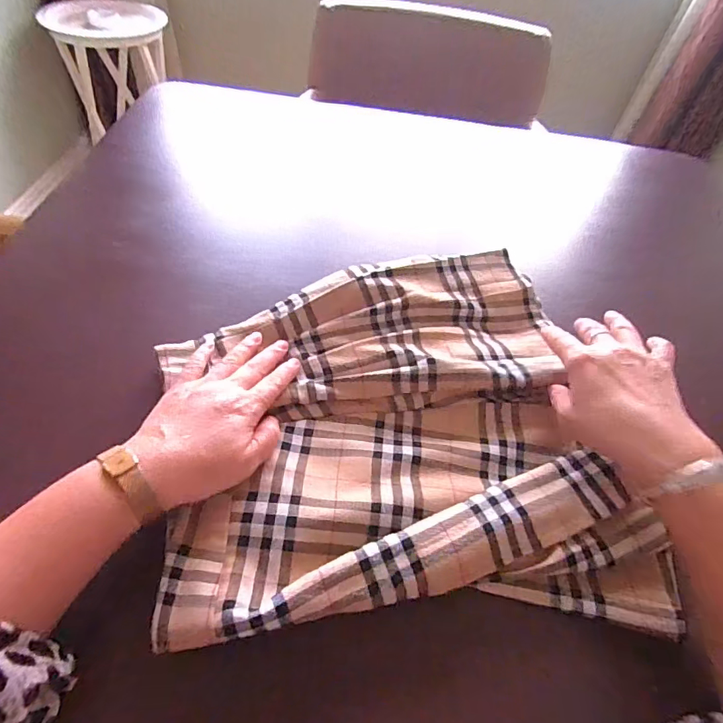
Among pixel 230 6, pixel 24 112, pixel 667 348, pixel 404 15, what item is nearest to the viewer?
pixel 667 348

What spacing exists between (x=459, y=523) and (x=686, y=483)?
5.57 inches

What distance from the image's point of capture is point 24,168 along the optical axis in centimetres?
168.0

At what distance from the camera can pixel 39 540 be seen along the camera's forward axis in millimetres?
251

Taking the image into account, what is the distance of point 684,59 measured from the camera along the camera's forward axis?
185.2 cm

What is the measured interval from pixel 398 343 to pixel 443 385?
5.6cm

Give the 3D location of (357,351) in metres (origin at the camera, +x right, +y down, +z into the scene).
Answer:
(-0.003, -0.007, 0.413)

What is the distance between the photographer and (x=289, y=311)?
0.44 metres

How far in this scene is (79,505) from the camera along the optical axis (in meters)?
0.27

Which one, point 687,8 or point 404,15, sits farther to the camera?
point 687,8

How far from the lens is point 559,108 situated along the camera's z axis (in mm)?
2295

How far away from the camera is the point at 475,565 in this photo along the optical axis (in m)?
0.31

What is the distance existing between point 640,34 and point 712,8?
260 millimetres

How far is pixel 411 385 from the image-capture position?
40.0 centimetres

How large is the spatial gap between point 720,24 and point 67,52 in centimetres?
229.7

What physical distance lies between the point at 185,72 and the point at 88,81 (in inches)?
20.02

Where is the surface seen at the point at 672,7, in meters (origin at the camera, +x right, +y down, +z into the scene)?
(1.159, -1.310, 1.794)

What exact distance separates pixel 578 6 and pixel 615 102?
415 millimetres

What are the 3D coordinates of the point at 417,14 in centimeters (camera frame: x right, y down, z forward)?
(13.5, -83.2, 116.0)

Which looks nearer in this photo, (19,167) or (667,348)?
(667,348)

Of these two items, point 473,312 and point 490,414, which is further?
point 473,312

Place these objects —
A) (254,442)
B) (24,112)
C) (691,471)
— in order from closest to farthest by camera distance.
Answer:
(691,471) < (254,442) < (24,112)

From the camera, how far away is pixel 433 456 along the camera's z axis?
1.233 feet
